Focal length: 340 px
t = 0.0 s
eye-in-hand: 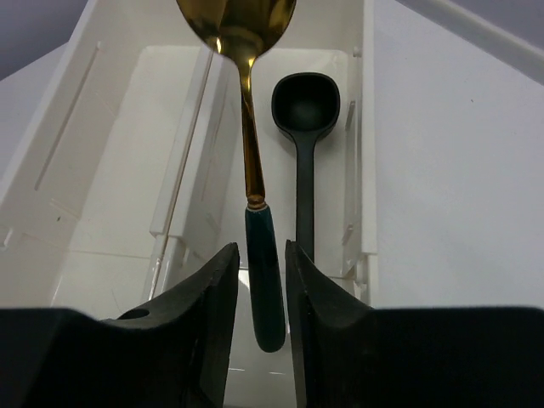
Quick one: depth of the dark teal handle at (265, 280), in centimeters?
~14.9 cm

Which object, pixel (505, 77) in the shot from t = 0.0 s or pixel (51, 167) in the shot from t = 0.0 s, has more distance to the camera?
pixel (505, 77) in the shot from t = 0.0 s

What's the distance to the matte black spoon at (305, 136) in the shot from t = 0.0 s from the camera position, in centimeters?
~21.4 cm

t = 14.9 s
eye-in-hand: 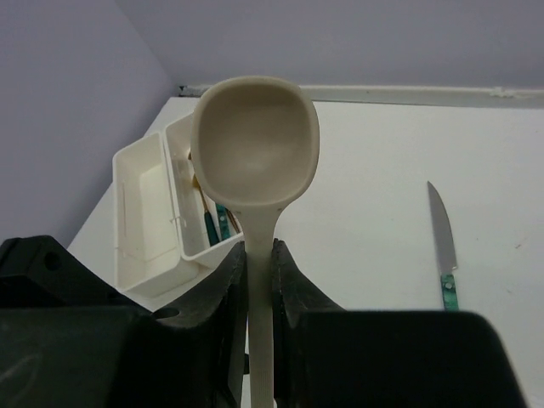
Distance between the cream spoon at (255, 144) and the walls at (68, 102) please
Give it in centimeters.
~59.2 cm

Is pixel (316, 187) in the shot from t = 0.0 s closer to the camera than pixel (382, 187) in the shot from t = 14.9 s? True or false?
true

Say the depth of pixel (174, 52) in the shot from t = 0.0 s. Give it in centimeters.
~28.7 cm

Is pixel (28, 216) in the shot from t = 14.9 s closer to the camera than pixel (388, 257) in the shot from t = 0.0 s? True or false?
false

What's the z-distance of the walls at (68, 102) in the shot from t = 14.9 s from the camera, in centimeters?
~57.5 cm

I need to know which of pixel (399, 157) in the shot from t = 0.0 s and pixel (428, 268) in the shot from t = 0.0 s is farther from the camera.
pixel (399, 157) in the shot from t = 0.0 s

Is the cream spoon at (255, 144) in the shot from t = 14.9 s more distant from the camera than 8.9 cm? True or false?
true

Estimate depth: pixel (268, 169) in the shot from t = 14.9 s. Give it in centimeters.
~12.5 cm

